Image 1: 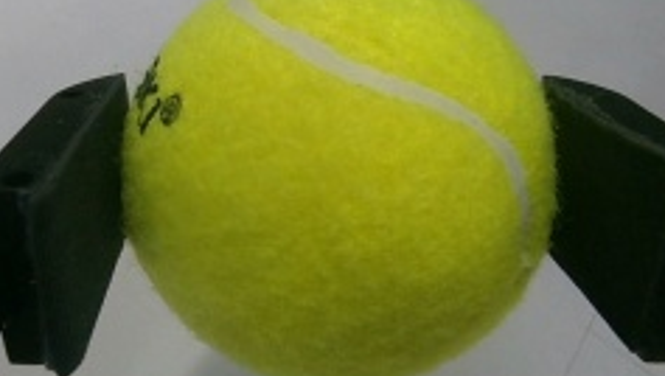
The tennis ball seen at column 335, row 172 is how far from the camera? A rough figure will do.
8 cm

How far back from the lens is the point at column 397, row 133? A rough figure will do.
8 cm

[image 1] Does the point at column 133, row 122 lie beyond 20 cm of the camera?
no

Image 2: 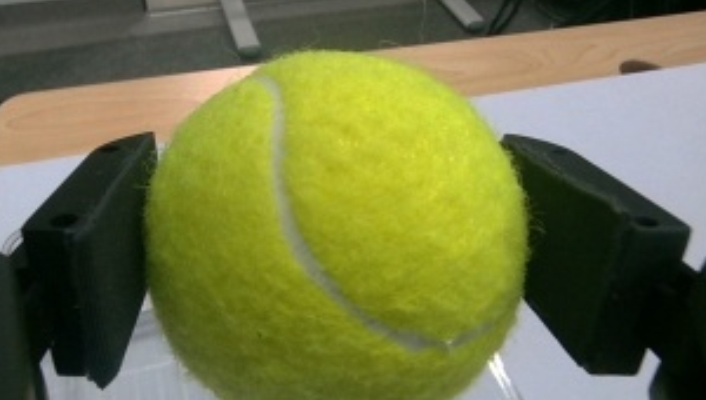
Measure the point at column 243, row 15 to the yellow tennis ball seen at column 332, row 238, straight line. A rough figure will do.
170 cm

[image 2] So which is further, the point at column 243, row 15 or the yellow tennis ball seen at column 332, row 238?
the point at column 243, row 15

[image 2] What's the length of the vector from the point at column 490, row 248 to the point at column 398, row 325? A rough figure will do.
2 cm

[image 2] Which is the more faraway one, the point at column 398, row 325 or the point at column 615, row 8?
the point at column 615, row 8

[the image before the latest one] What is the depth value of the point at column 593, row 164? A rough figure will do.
10 cm

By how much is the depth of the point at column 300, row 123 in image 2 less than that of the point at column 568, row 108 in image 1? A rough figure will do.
2 cm

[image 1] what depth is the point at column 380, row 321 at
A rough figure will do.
9 cm

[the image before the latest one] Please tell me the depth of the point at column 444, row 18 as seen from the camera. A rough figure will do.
9 cm

